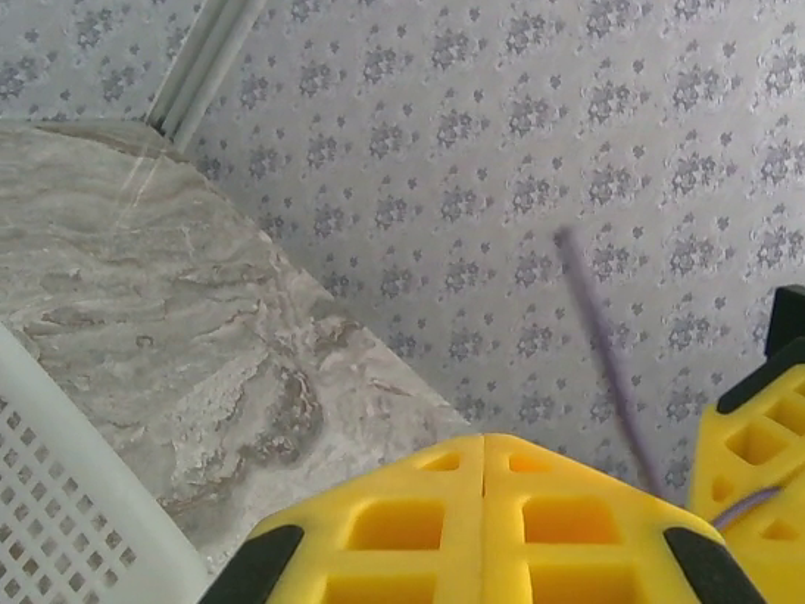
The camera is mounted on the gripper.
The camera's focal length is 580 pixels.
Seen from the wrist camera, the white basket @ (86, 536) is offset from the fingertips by 18 cm left.
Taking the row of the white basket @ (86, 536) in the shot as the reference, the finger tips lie above it.
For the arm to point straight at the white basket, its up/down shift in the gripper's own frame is 15 cm down.
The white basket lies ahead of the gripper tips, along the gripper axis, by 10 cm.
